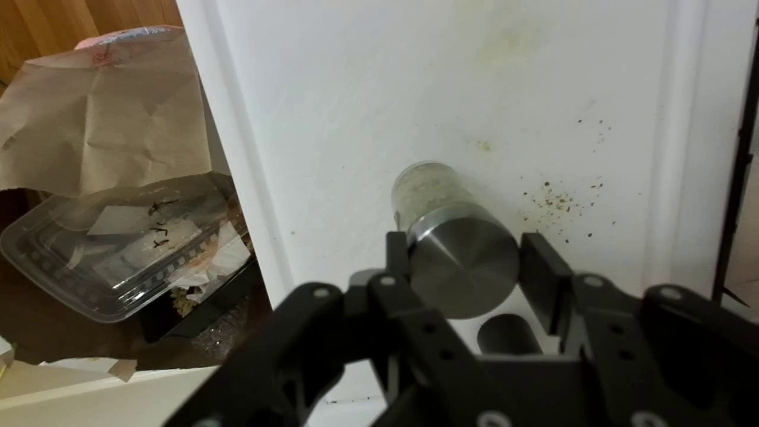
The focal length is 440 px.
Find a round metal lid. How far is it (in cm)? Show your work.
Location: (465, 254)
Edges: (464, 217), (464, 318)
Apparent span = 318 - 217 = 101 px
Physical span ≈ 3.9 cm
Depth = focal length · physical span / apparent span = 440 · 3.9 / 101 = 17.0 cm
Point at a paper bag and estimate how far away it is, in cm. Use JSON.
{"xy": [104, 119], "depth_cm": 43.5}
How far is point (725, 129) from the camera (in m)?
0.311
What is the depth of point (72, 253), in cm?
47.5
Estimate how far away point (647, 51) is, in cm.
24.9
